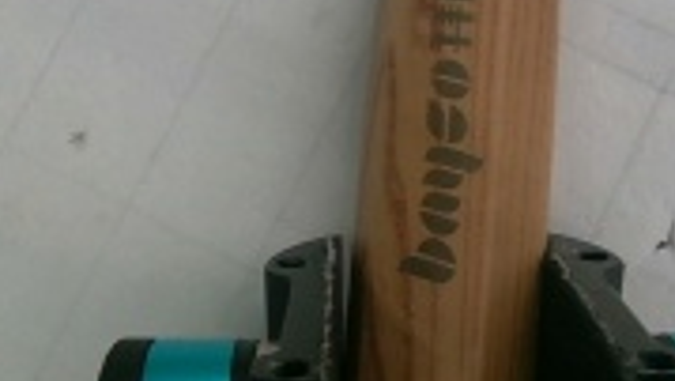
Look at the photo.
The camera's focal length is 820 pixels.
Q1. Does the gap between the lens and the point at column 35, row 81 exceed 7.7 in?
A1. No

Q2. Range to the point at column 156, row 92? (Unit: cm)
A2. 11

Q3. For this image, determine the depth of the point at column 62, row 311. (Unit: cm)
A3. 11

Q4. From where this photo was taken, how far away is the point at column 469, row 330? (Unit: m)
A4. 0.08

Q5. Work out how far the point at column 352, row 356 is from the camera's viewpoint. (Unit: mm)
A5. 85

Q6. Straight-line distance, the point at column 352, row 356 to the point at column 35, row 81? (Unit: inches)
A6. 2

